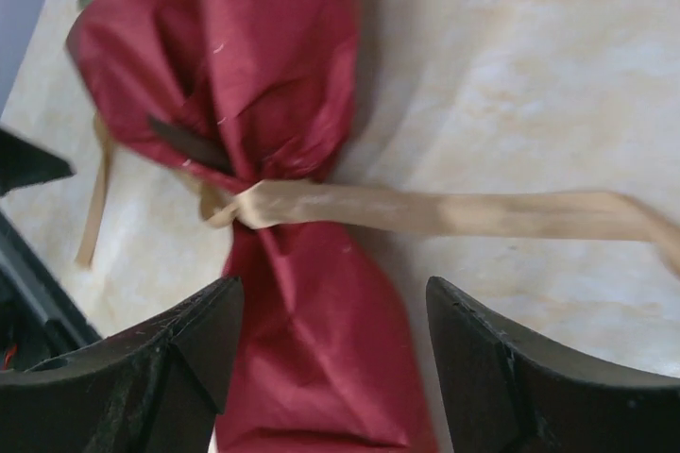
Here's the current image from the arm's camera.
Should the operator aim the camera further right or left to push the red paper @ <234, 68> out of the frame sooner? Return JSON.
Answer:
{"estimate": "right"}
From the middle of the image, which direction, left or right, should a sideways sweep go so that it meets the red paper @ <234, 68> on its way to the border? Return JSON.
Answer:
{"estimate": "left"}
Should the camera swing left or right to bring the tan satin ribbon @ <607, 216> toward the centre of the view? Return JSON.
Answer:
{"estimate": "right"}
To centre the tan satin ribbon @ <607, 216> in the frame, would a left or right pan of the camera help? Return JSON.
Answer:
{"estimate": "right"}
